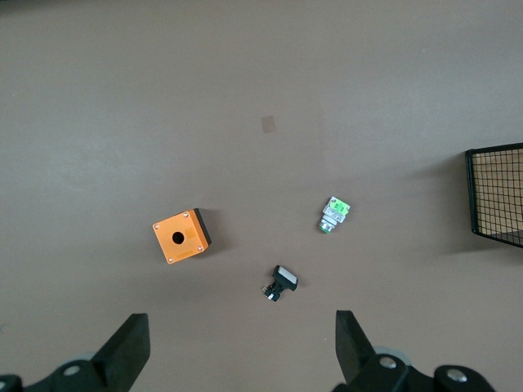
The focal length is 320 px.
fingertip approach offset of the orange-faced box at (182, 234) = 16 in
the orange-faced box lateral offset from the jaws = 5 in left
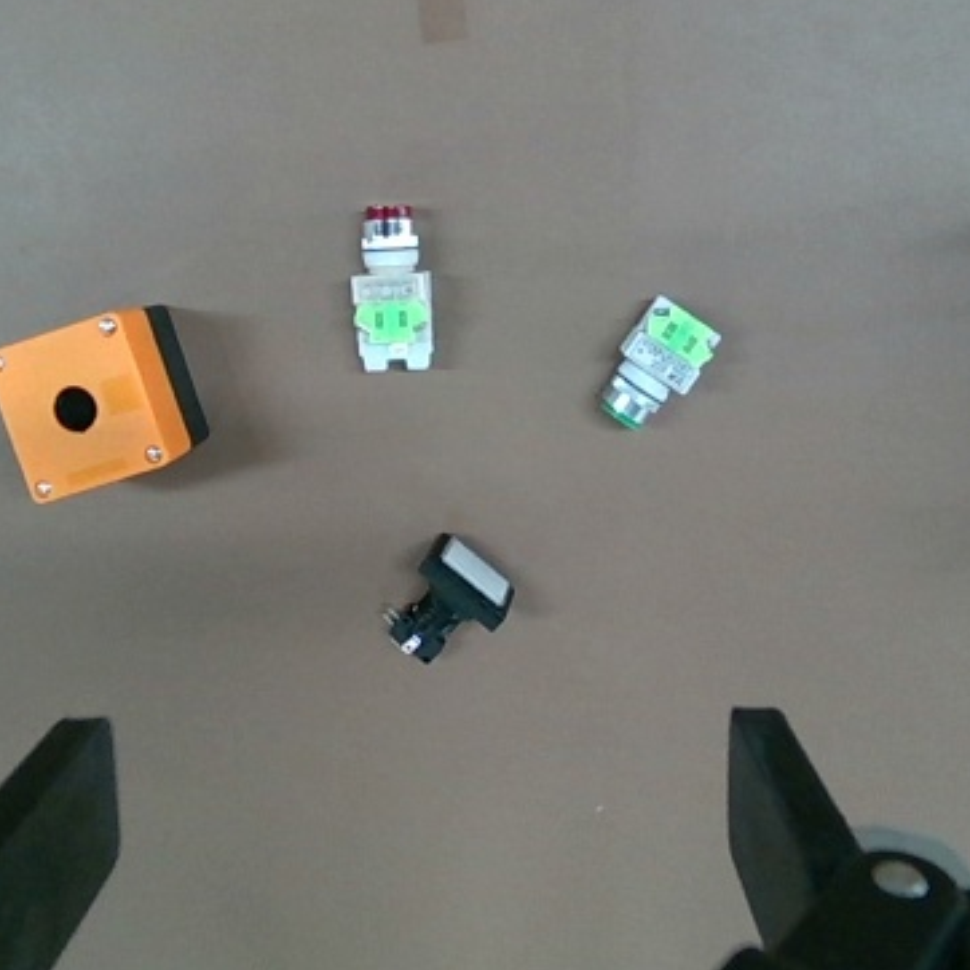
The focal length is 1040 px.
fingertip approach offset of the orange-faced box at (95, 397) = 13 in
the orange-faced box lateral offset from the jaws = 7 in left
